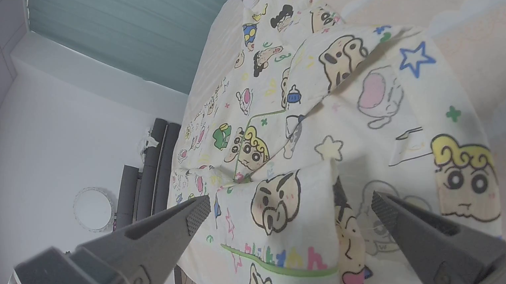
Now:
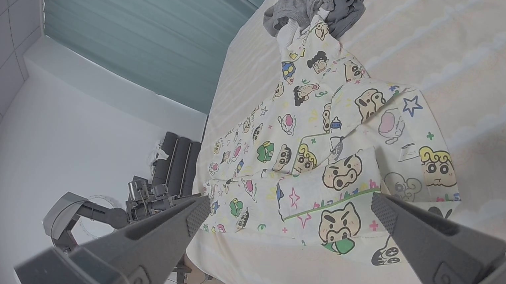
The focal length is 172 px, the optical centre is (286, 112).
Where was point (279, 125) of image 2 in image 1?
[238, 103]
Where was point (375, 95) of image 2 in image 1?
[349, 45]
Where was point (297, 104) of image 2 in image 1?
[256, 74]
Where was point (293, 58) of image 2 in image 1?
[256, 20]
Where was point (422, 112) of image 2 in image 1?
[436, 68]
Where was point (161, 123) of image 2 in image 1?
[150, 109]
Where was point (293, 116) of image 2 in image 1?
[251, 90]
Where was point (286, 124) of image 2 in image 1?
[244, 101]
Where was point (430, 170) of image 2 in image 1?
[453, 185]
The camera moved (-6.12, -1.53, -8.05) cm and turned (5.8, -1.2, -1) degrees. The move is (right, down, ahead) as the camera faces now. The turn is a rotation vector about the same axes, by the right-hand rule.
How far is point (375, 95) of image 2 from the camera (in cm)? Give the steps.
Same point in image 1: (349, 45)
Lens distortion: too large to triangulate
Estimated depth ≈ 20.0 cm
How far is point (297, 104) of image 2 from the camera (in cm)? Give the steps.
Same point in image 1: (256, 74)
Lens distortion: small
Corrected for the turn = (256, 74) rotated by (-5.8, 1.2, 1) degrees = (261, 92)
Disparity in x = 261 - 297 = -36 px
Pixels from centre = 261 - 286 = -25 px
Depth = (focal length * move right - pixels from centre * move ahead) / disparity = (172 * (-6.12) - (-25) * (-8.05)) / (-36) = (-1052.64 - 201.25) / (-36) = -1253.89 / (-36) = 34.8 cm
